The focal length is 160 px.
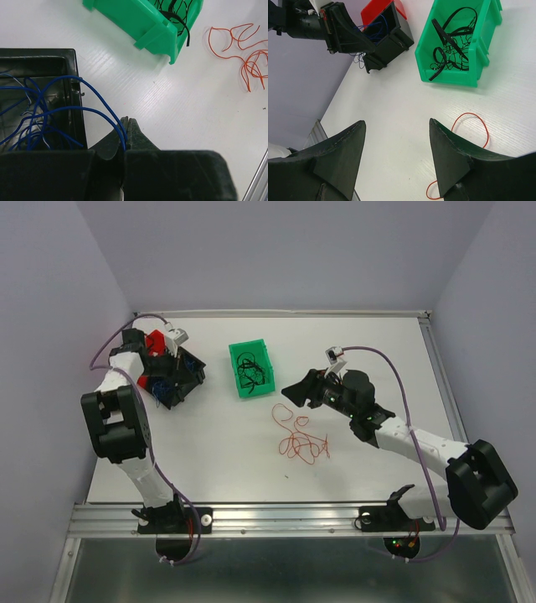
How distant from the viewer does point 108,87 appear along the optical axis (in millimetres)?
238

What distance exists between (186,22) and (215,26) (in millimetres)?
132

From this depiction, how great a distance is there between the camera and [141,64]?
261 millimetres

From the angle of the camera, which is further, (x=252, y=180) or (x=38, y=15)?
(x=252, y=180)

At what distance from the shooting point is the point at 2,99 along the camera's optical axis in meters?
0.185

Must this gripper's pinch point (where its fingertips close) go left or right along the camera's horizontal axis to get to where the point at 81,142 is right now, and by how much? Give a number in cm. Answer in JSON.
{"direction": "left", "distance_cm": 4.4}

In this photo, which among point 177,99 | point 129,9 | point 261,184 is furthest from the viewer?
point 261,184

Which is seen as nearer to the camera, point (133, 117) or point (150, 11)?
point (150, 11)

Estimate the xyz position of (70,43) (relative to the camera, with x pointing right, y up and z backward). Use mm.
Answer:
(-87, 80, -219)

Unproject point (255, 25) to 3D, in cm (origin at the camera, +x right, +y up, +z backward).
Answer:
(28.1, 18.2, -37.9)

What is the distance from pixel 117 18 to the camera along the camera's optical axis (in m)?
0.230

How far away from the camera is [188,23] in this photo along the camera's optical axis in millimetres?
246

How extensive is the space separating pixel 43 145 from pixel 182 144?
21.6 centimetres

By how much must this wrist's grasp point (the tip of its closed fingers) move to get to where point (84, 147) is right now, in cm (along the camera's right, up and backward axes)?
(-4.1, -2.6, -0.3)

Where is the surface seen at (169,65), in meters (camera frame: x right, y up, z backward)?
(0.059, 0.063, -0.282)

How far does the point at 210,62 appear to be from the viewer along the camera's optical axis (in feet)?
1.052

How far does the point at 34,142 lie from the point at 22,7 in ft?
0.538

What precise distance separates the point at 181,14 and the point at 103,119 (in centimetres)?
20.4

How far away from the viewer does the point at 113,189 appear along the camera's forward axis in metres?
0.062

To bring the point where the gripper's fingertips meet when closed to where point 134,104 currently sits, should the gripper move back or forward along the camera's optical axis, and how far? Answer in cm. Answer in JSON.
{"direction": "forward", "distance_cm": 10.4}

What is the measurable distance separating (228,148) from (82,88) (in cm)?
30.8

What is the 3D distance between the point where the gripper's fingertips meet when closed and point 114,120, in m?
0.093

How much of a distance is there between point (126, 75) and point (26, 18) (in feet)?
0.476

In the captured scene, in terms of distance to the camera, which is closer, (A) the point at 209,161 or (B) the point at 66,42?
(A) the point at 209,161

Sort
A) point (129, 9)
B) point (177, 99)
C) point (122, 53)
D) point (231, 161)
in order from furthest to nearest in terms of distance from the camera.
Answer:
point (231, 161) > point (177, 99) > point (122, 53) > point (129, 9)

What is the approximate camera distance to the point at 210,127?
1.035 feet

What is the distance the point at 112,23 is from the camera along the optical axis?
0.244 metres
